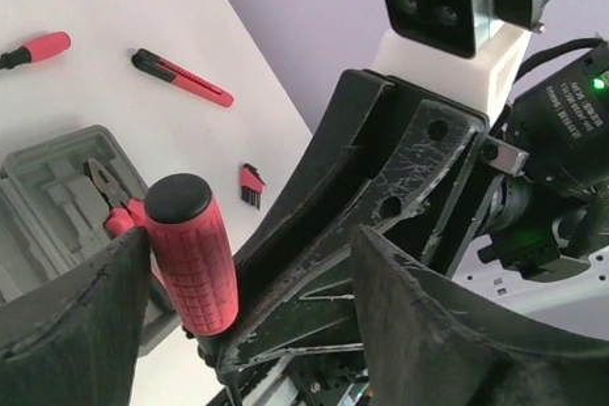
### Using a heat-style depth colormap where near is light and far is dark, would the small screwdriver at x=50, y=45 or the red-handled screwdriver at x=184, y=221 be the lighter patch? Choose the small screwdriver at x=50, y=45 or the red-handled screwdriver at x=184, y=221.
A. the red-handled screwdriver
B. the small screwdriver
A

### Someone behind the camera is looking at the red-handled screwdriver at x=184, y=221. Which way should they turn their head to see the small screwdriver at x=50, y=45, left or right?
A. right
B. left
B

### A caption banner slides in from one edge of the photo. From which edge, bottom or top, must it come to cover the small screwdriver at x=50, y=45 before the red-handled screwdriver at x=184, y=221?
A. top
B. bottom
A

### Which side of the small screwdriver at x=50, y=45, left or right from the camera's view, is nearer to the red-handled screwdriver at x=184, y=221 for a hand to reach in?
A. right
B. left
A

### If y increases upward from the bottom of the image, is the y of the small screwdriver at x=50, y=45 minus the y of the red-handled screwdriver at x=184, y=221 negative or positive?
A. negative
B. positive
B

